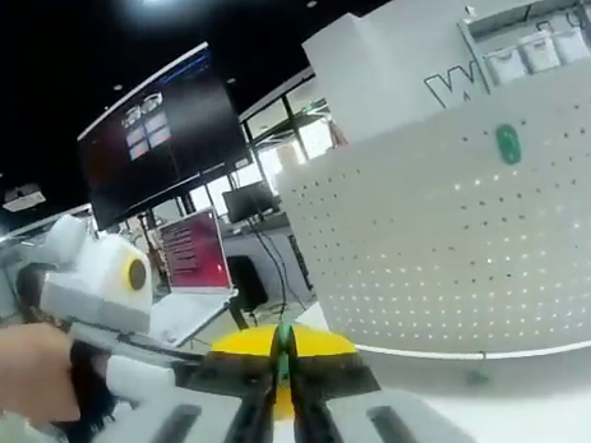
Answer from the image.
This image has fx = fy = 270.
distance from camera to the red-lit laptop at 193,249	30.7 inches
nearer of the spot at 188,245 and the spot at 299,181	the spot at 299,181
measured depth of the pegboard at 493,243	10.5 inches
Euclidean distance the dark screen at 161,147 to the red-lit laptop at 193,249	12.6 inches
